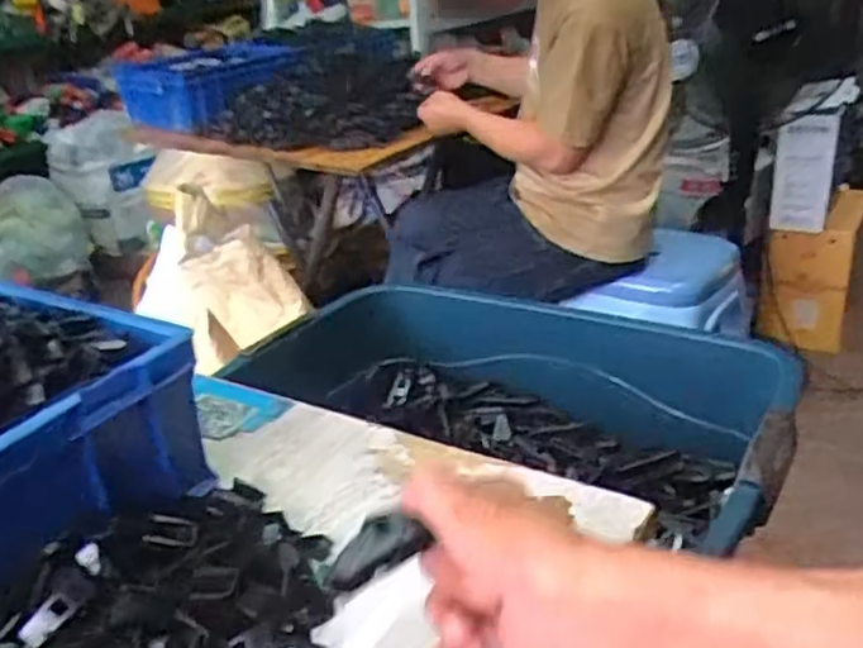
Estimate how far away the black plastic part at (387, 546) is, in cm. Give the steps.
Edge pixels: (326, 581), (424, 525)
Actual size ≈ 5.7 cm
Size in the image = √((424 - 326)² + (581 - 525)²) = 113 px
Focal length ≈ 820 px
Depth = focal length × actual size / size in the image = 820 × 5.7 / 113 = 41.4 cm
